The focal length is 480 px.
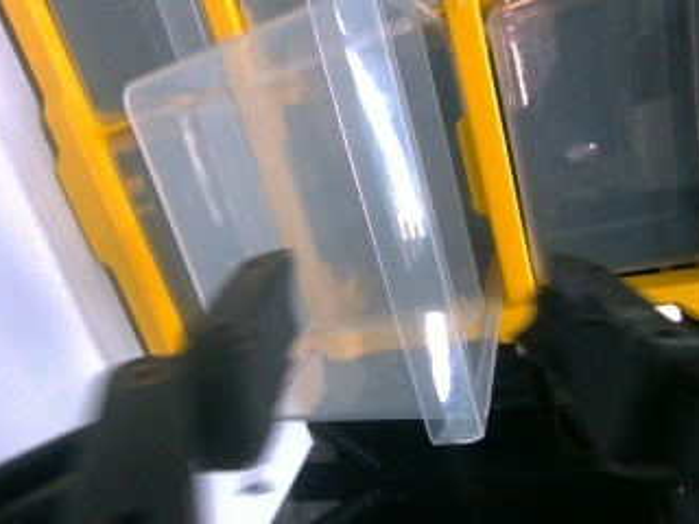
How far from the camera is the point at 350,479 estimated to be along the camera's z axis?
1.435 metres

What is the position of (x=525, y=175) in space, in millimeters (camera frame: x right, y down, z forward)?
(72, -35, 191)

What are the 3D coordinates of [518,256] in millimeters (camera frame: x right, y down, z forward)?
(71, -2, 195)

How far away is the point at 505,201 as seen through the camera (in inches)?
7.43

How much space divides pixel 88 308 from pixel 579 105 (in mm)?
252

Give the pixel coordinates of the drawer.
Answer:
(346, 219)

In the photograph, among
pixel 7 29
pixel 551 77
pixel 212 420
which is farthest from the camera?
pixel 7 29

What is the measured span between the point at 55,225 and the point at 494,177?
0.701 ft

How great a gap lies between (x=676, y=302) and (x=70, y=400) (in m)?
0.273

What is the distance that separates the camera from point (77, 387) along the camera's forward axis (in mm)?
240

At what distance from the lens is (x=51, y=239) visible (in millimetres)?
240

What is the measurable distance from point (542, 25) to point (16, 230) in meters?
0.244

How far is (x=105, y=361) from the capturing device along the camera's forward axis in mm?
256

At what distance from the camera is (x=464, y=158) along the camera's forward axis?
19.2 cm

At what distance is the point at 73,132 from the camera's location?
0.235 meters

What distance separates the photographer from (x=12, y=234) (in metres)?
0.224

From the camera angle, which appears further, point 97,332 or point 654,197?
point 97,332

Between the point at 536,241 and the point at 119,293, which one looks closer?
the point at 536,241
